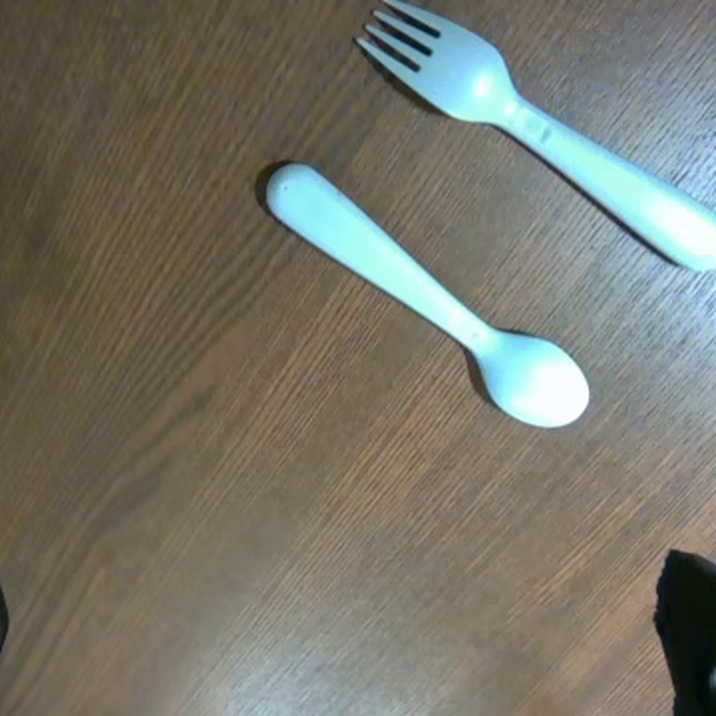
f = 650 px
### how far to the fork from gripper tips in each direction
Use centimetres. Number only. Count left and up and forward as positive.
[-4.5, +7.0, +16.7]

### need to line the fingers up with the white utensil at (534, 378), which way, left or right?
right

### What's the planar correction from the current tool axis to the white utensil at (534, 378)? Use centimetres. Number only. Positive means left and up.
[-8.7, -4.5]

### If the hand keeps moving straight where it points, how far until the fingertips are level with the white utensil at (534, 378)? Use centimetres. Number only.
16.0

